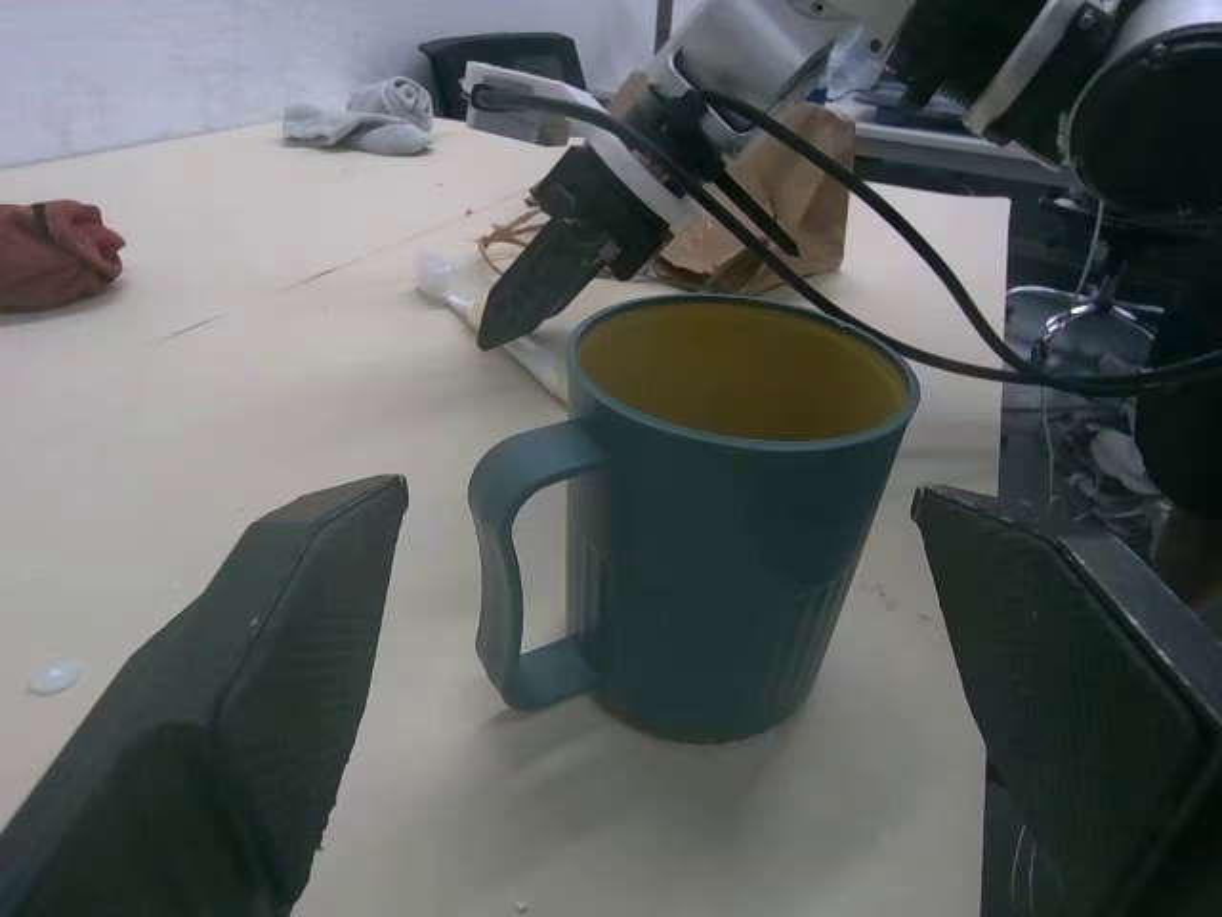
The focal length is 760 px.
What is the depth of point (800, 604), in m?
0.174
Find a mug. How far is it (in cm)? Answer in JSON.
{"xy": [736, 516], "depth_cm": 15.4}
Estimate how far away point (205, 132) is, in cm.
78.7
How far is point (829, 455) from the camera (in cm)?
15.0
